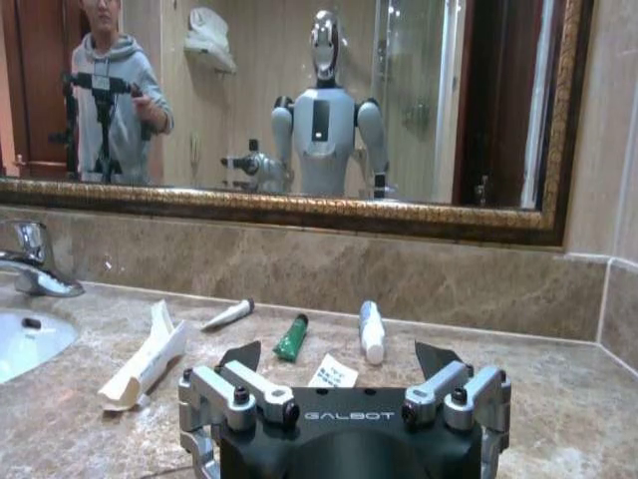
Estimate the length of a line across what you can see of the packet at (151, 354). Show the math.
True size ≈ 13.5 cm
Edges: (116, 412), (172, 322)
Size in pixels = √((172 − 116)² + (412 − 322)²) = 106 px
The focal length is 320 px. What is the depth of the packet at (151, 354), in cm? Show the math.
Depth = focal length × true size ÷ size in pixels = 320 × 13.5 ÷ 106 = 40.8 cm
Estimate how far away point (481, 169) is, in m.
1.45
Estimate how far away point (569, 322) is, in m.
0.59
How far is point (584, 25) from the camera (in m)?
0.53
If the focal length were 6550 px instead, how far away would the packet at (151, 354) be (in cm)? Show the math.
Depth = focal length × true size ÷ size in pixels = 6550 × 13.5 ÷ 106 = 834.2 cm
